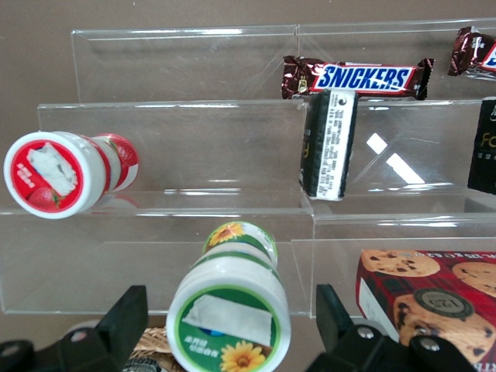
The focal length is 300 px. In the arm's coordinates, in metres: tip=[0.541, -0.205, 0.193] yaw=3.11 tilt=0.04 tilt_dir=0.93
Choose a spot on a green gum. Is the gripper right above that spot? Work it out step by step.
Green gum: pixel (229, 310)
Going straight down, the gripper lands at: (232, 288)
Offset right in the picture ≈ 0.001 m
Offset up in the picture ≈ 0.006 m, ignoring height (the point only appears below the landing spot because of the viewpoint)
Picture right, in the arm's axes = (cos(yaw), sin(yaw)) = (cos(3.11), sin(3.11)) = (-1.000, 0.032)
Picture up, in the arm's axes = (-sin(yaw), cos(yaw)) = (-0.032, -1.000)
Move = offset right × picture right + offset up × picture up = 0.001 × (-1.000, 0.032) + 0.006 × (-0.032, -1.000) = (-0.001, -0.006) m
Target = tip + move = (0.541, -0.205) + (-0.001, -0.006) = (0.540, -0.211) m
Length of the move = √((-0.001)² + (-0.006)²) = 0.006 m
Lined up (within 0.02 m)? 0.006 < 0.02, so yes
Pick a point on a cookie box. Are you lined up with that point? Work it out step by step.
Cookie box: pixel (428, 293)
Going straight down, the gripper lands at: (232, 288)
Offset right in the picture ≈ 0.099 m
Offset up in the picture ≈ -0.003 m
Picture right, in the arm's axes = (cos(yaw), sin(yaw)) = (cos(3.11), sin(3.11)) = (-1.000, 0.032)
Picture up, in the arm's axes = (-sin(yaw), cos(yaw)) = (-0.032, -1.000)
Move = offset right × picture right + offset up × picture up = 0.099 × (-1.000, 0.032) + (-0.003) × (-0.032, -1.000) = (-0.099, 0.006) m
Target = tip + move = (0.541, -0.205) + (-0.099, 0.006) = (0.442, -0.199) m
Length of the move = √((-0.099)² + 0.006²) = 0.099 m
Lined up (within 0.02 m)? 0.099 ≥ 0.02, so no
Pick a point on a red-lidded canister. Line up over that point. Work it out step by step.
Red-lidded canister: pixel (66, 172)
Going straight down, the gripper lands at: (232, 288)
Offset right in the picture ≈ -0.103 m
Offset up in the picture ≈ 0.060 m
Picture right, in the arm's axes = (cos(yaw), sin(yaw)) = (cos(3.11), sin(3.11)) = (-1.000, 0.032)
Picture up, in the arm's axes = (-sin(yaw), cos(yaw)) = (-0.032, -1.000)
Move = offset right × picture right + offset up × picture up = -0.103 × (-1.000, 0.032) + 0.060 × (-0.032, -1.000) = (0.101, -0.063) m
Target = tip + move = (0.541, -0.205) + (0.101, -0.063) = (0.642, -0.268) m
Length of the move = √(0.101² + (-0.063)²) = 0.119 m
Lined up before moving (within 0.02 m)? 0.119 ≥ 0.02, so no
